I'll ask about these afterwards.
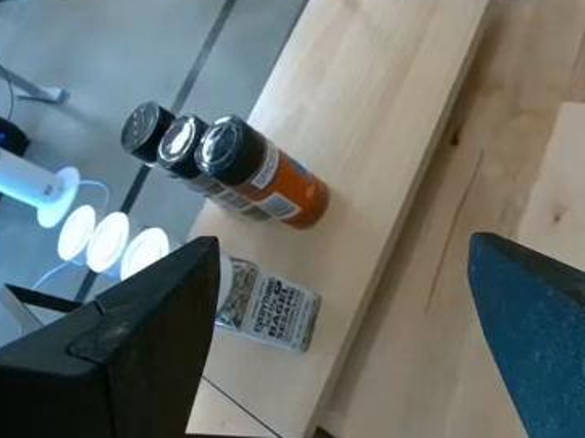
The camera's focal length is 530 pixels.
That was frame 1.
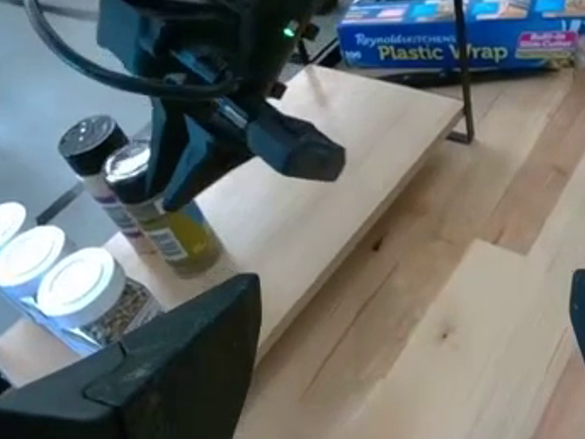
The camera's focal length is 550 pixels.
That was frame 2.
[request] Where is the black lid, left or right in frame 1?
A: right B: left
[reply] B
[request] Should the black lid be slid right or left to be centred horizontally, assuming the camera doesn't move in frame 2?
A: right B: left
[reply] A
